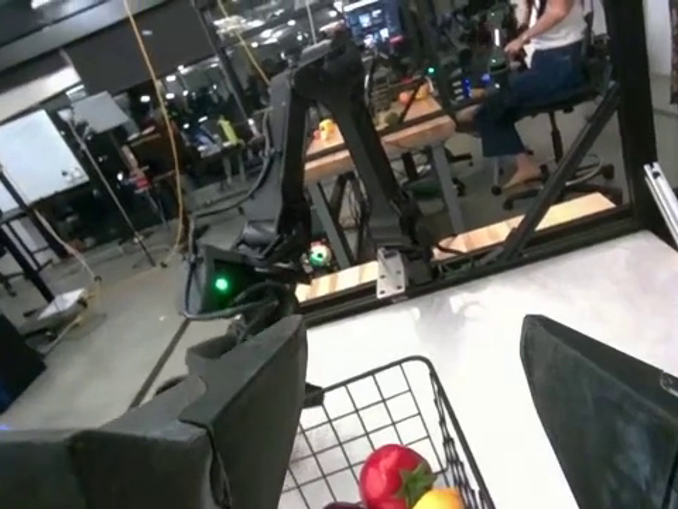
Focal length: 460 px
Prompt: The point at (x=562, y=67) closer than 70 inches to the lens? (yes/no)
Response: No.

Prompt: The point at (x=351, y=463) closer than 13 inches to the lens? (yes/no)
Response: No.

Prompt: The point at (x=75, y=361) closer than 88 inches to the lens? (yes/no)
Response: No.

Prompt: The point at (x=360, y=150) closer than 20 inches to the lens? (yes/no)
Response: No.

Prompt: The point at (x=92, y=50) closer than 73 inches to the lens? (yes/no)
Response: No.

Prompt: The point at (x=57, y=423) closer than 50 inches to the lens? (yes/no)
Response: No.

